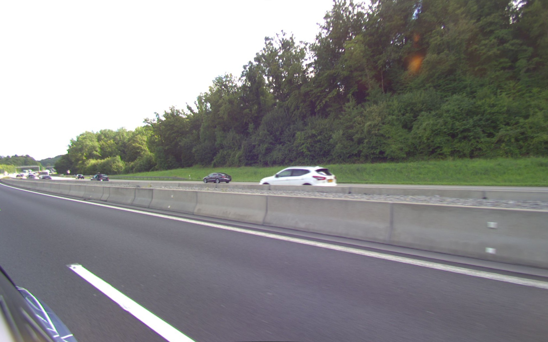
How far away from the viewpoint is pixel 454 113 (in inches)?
1439

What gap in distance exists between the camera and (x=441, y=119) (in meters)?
37.0

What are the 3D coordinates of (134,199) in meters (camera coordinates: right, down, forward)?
(-6.61, 1.42, 13.95)

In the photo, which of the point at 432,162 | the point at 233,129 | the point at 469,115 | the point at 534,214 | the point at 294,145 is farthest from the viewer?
the point at 233,129

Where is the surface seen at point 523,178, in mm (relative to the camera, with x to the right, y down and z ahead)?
(21287, 704, 23853)

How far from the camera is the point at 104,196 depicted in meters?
17.0

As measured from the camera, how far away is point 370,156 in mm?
43748

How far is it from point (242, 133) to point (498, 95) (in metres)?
54.8

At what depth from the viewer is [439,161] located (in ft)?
120

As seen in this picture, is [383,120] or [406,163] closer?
[406,163]

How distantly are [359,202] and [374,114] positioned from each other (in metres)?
40.4

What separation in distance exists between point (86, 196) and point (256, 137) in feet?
152

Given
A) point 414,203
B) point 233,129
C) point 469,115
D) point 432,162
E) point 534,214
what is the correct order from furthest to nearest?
point 233,129, point 469,115, point 432,162, point 414,203, point 534,214

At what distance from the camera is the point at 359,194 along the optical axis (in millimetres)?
8755

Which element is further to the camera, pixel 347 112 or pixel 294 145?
pixel 347 112

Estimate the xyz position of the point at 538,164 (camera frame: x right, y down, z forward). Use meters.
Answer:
(24.61, -0.50, 26.08)

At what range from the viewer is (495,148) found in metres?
34.2

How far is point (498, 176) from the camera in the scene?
1020 inches

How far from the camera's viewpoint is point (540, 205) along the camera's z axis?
5517mm

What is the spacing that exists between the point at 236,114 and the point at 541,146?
56686 mm

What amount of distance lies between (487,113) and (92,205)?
138ft

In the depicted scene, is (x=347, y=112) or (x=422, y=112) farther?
(x=347, y=112)

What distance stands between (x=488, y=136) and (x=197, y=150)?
59.9 metres
